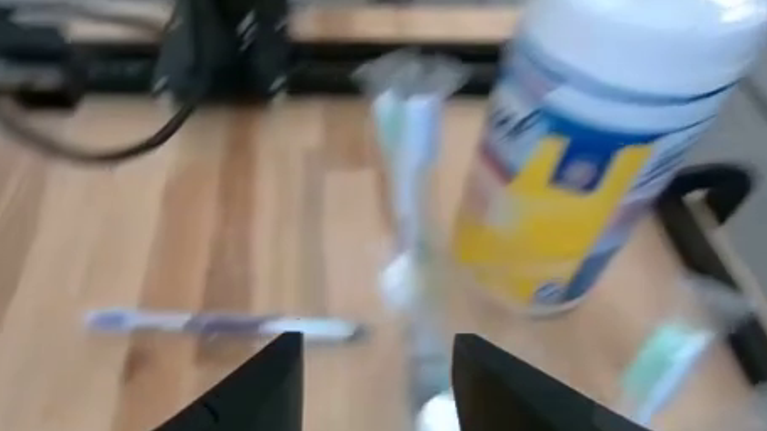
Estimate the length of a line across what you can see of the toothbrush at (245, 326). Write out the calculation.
Real size ~ 18.9 cm
Opposite edges: (85, 319), (364, 332)
Apparent size = sqrt((364 - 85)**2 + (332 - 319)**2) = 279 px
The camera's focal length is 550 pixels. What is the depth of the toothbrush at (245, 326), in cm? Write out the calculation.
Distance from the camera = focal length * real size / apparent size = 550 * 18.9 / 279 = 37.3 cm
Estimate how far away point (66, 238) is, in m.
0.414
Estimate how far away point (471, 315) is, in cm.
38.2
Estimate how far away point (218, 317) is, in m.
0.374
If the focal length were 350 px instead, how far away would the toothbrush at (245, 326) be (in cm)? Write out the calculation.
Distance from the camera = focal length * real size / apparent size = 350 * 18.9 / 279 = 23.7 cm
